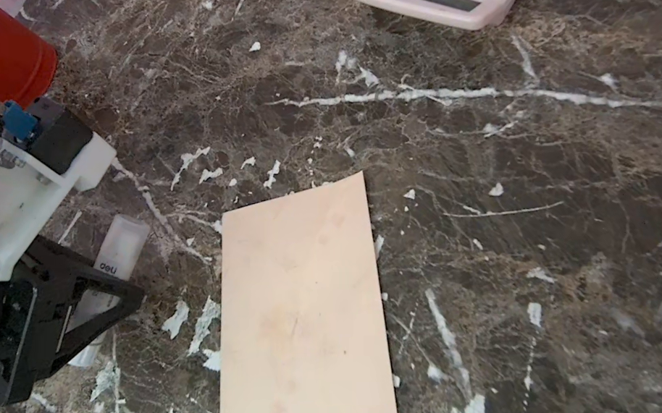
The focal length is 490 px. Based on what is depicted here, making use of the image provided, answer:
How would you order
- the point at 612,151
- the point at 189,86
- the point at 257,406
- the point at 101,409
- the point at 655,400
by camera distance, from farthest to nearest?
1. the point at 189,86
2. the point at 101,409
3. the point at 257,406
4. the point at 612,151
5. the point at 655,400

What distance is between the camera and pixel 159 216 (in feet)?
1.259

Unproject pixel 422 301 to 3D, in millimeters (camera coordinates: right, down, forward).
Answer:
(53, 50, 287)

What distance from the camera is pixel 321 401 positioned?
0.946 ft

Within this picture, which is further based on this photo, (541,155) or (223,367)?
(223,367)

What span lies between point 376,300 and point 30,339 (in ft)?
0.616

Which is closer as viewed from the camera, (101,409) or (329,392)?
(329,392)

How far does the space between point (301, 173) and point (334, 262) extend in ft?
0.228

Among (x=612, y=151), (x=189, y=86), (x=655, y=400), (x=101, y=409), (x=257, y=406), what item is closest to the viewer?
(x=655, y=400)

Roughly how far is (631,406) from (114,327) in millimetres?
329

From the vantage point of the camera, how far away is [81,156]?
0.278 meters

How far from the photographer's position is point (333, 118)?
1.149 ft

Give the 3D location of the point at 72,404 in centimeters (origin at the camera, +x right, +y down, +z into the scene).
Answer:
(-18.5, 13.2, 35.9)

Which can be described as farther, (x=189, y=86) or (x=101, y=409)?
(x=189, y=86)

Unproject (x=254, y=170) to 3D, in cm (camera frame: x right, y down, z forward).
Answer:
(-5.7, -2.6, 36.3)

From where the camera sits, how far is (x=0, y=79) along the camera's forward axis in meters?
0.459

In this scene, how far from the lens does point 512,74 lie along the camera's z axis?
12.16 inches

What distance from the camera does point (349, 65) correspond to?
360 millimetres

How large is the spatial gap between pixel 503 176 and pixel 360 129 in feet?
0.332

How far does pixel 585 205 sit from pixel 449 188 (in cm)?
7.5

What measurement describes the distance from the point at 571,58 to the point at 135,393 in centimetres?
35.2

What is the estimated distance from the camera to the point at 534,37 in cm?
31.1

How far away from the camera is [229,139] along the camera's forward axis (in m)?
0.381
